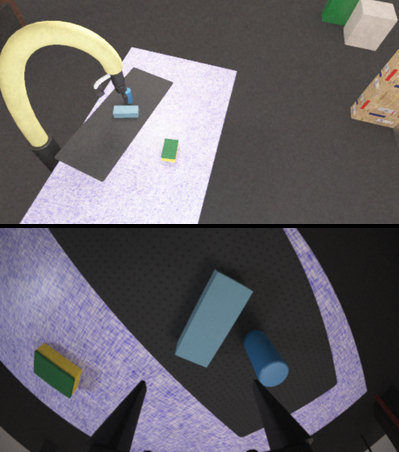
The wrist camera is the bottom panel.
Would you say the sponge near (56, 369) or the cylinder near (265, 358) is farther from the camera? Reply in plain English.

The sponge is the farther one.

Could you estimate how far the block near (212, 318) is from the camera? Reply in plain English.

Somewhere near 18.8 centimeters.

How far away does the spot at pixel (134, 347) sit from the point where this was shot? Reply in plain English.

The spot at pixel (134, 347) sits about 24.0 centimeters away.

